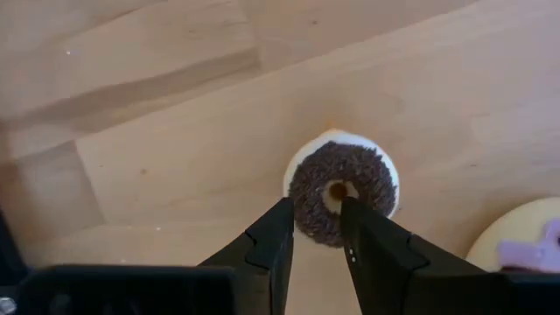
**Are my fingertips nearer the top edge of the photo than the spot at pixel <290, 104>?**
No.

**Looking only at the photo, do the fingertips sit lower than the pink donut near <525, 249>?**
No.

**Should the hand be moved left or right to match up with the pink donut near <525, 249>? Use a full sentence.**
With the gripper as reference, the pink donut near <525, 249> sits to the right.

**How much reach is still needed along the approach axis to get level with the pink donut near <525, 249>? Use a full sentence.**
The remaining forward travel before the fingers are even with the pink donut near <525, 249> is 16mm.

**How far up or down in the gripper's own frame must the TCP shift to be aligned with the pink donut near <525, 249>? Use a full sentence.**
The gripper's vertical error to the pink donut near <525, 249>, expressed in its own frame, is 31mm down.

